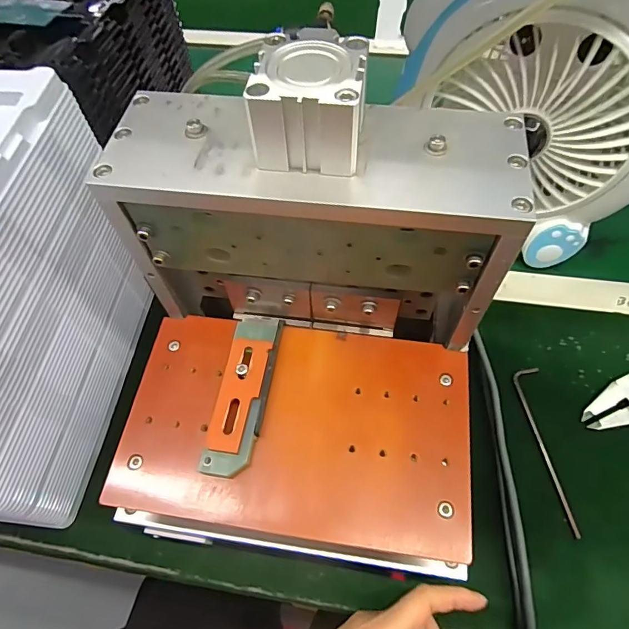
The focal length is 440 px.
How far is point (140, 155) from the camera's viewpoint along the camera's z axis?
24.2 cm

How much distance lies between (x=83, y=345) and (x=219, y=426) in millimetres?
159

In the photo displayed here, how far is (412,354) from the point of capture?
12.74 inches

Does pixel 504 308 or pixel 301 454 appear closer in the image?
pixel 301 454

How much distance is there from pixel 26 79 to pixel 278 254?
0.722 feet

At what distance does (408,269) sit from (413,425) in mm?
108

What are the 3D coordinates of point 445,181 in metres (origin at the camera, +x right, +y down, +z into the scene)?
(0.066, -0.067, 0.225)

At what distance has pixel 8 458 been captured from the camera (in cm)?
30.1

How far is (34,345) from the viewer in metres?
0.315

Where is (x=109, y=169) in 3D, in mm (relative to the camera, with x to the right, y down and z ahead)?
(-109, -77, 236)

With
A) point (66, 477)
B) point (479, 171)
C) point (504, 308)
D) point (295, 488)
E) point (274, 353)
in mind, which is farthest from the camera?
point (504, 308)

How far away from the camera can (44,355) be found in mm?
326

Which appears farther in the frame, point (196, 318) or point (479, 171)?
point (196, 318)

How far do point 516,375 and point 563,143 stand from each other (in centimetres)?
21.2

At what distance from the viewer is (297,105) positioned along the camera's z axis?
0.649 feet

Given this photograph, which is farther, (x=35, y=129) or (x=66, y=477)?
(x=66, y=477)

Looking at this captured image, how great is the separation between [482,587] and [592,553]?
0.298 ft

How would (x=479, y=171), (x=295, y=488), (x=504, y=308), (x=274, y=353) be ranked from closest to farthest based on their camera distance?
(x=479, y=171) < (x=295, y=488) < (x=274, y=353) < (x=504, y=308)

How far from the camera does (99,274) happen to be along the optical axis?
384 millimetres

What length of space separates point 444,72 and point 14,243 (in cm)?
36.5

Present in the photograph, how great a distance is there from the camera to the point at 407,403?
0.305m

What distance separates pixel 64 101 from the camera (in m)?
0.327

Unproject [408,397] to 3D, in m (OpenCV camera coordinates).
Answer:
(0.065, 0.057, 0.308)
